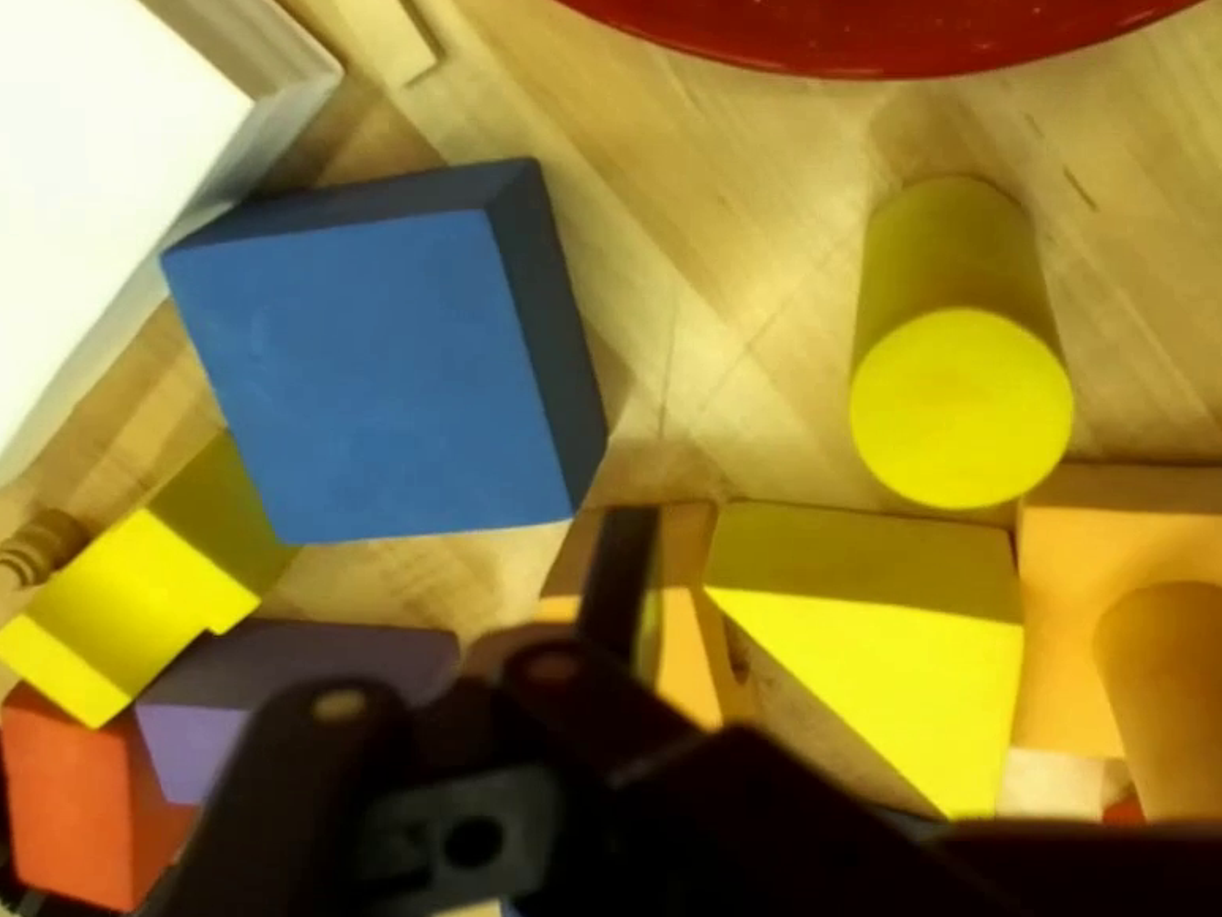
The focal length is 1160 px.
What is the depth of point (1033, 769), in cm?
33.3
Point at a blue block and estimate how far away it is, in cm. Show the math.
Location: (370, 294)
Endpoints: (217, 399), (581, 326)
Span in the image = sqrt((581 - 217)^2 + (399 - 326)^2) = 371 px
Actual span: about 8.1 cm
Depth = focal length * actual span / span in the image = 1160 * 8.1 / 371 = 25.3 cm
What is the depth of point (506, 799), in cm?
11.1
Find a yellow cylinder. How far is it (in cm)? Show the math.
Location: (961, 381)
Endpoints: (852, 369), (1053, 319)
Span in the image = sqrt((1053 - 852)^2 + (369 - 319)^2) = 207 px
Actual span: about 3.6 cm
Depth = focal length * actual span / span in the image = 1160 * 3.6 / 207 = 20.2 cm
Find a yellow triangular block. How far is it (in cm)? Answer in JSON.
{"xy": [870, 595], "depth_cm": 26.5}
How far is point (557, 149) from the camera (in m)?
0.260
